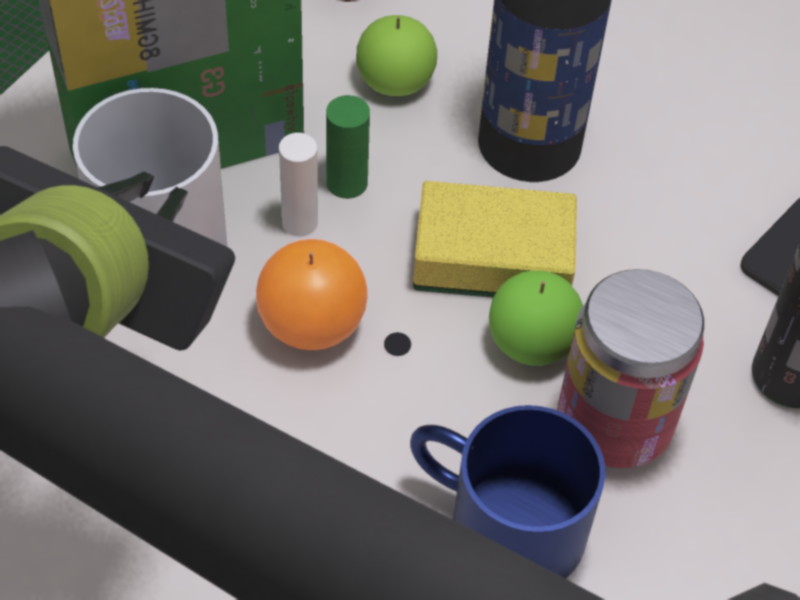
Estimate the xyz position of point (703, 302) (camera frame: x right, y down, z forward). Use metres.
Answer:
(0.206, 0.002, 1.044)

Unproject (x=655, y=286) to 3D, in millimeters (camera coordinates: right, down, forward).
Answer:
(150, -8, 903)

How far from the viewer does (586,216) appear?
3.556 feet

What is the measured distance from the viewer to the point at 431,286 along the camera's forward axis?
103.6 centimetres

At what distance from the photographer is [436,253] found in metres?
1.01

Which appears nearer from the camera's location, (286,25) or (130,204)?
(130,204)

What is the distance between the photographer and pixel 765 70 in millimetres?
1174

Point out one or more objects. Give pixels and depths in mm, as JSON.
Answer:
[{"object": "jar", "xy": [633, 364], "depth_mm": 873}, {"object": "coin", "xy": [397, 344], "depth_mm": 1012}]

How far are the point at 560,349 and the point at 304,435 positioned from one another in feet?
0.56

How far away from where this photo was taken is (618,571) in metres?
0.92

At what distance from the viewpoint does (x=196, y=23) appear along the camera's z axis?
97.7 centimetres

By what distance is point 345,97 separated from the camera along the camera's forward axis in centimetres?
104.1

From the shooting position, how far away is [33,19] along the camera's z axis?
6.667ft

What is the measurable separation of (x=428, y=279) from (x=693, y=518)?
0.766 ft

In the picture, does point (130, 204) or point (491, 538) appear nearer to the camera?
point (130, 204)

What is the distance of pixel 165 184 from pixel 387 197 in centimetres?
15.5

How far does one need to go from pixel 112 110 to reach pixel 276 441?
0.55 metres

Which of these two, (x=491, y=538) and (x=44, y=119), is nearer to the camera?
(x=491, y=538)
